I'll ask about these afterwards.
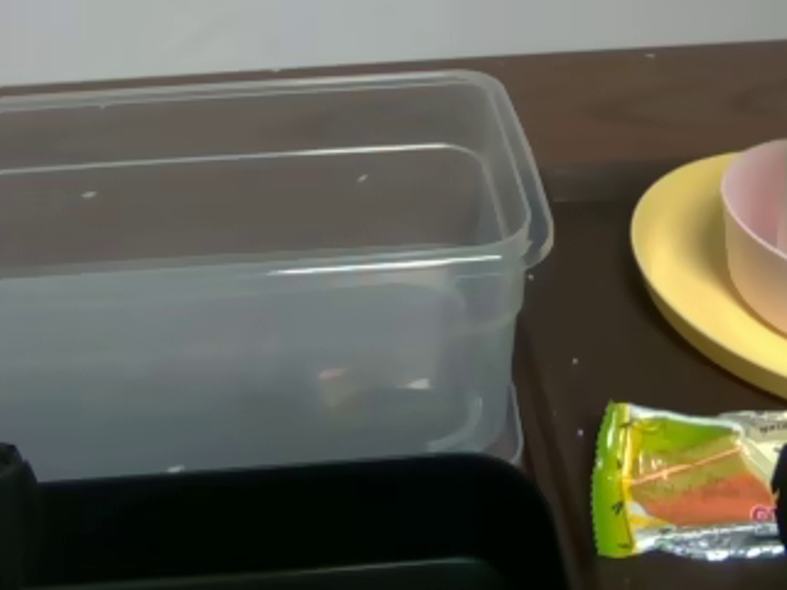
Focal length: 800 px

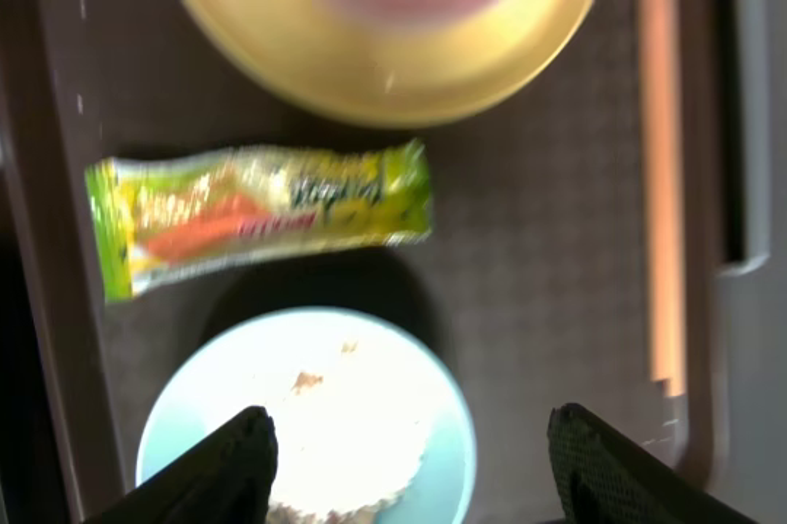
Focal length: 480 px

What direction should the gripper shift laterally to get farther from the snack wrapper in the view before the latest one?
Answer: left
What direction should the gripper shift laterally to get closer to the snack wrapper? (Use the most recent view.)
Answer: left
